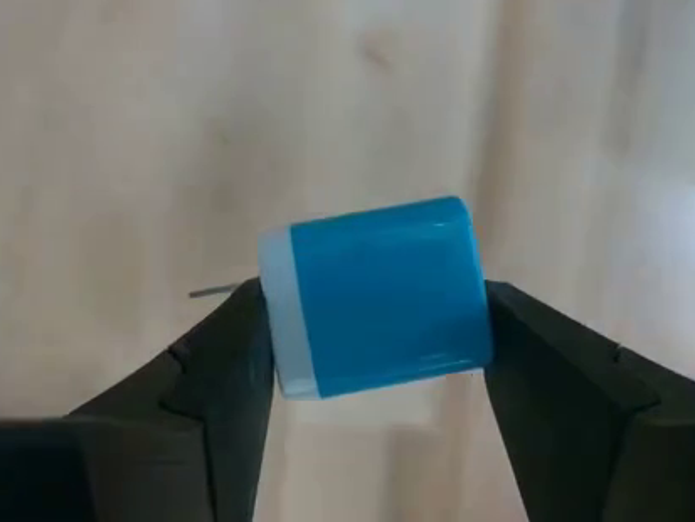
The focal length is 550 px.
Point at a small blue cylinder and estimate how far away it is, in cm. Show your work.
Position in the image: (379, 315)
Opposite edges: (360, 213), (391, 385)
Span in the image = sqrt((391 - 360)^2 + (385 - 213)^2) = 175 px
Physical span ≈ 3.0 cm
Depth = focal length * physical span / span in the image = 550 * 3.0 / 175 = 9.4 cm
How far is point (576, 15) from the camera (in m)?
0.164
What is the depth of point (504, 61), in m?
0.161
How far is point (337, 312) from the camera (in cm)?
9.4
